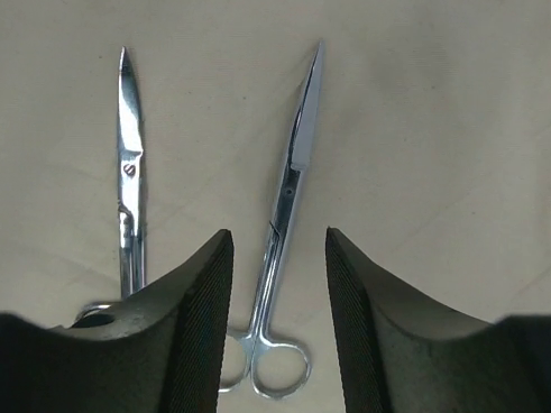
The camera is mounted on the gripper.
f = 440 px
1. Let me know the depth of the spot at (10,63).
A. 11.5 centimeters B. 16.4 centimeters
B
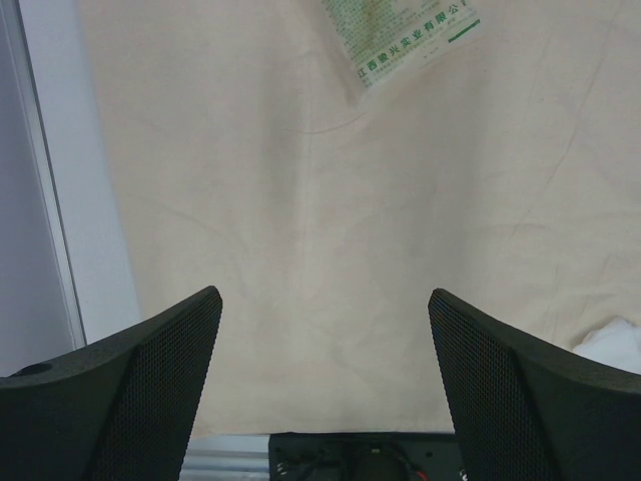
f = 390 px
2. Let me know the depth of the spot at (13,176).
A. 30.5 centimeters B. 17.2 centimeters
A
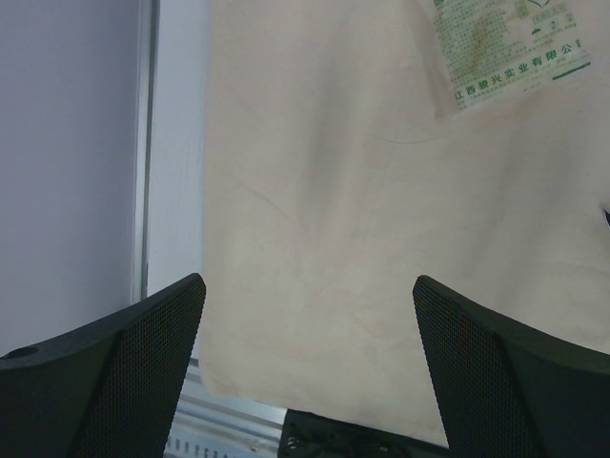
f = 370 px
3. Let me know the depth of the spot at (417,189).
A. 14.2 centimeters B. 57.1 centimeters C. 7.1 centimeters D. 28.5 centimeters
D
